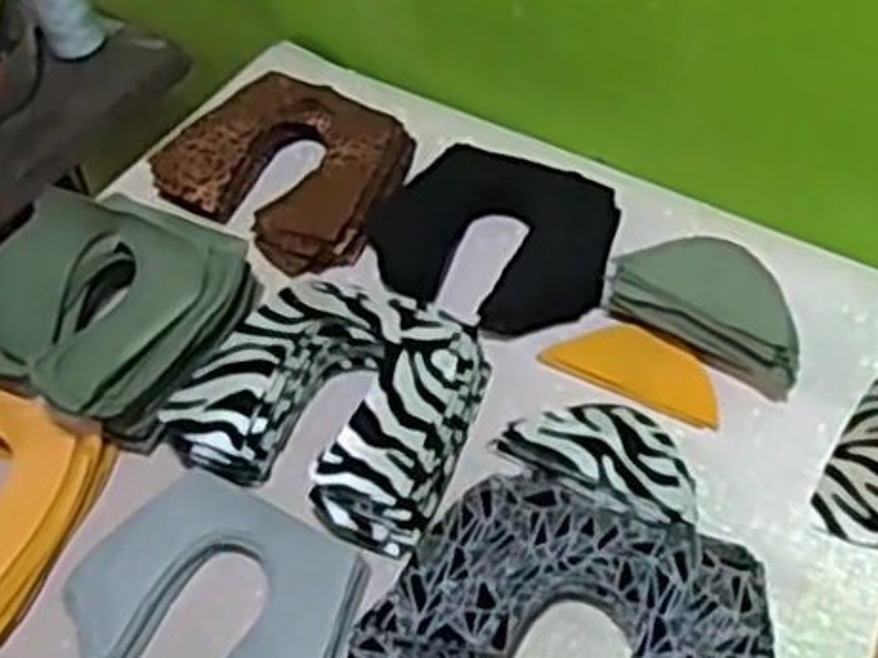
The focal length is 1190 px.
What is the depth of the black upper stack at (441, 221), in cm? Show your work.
Endpoints: (369, 221), (603, 286)
True size ≈ 16.3 cm
Size in the image = √((603 - 369)² + (286 - 221)²) = 243 px
Depth = focal length × true size / size in the image = 1190 × 16.3 / 243 = 79.8 cm
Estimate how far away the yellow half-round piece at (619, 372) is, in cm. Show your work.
Endpoints: (543, 350), (718, 424)
True size ≈ 11.5 cm
Size in the image = √((718 - 543)² + (424 - 350)²) = 190 px
Depth = focal length × true size / size in the image = 1190 × 11.5 / 190 = 72.0 cm
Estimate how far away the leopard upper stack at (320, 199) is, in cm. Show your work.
Endpoints: (175, 133), (362, 248)
True size ≈ 15.9 cm
Size in the image = √((362 - 175)² + (248 - 133)²) = 220 px
Depth = focal length × true size / size in the image = 1190 × 15.9 / 220 = 86.0 cm
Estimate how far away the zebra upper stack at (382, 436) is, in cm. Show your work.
Endpoints: (173, 392), (433, 519)
True size ≈ 17.1 cm
Size in the image = √((433 - 173)² + (519 - 392)²) = 289 px
Depth = focal length × true size / size in the image = 1190 × 17.1 / 289 = 70.4 cm
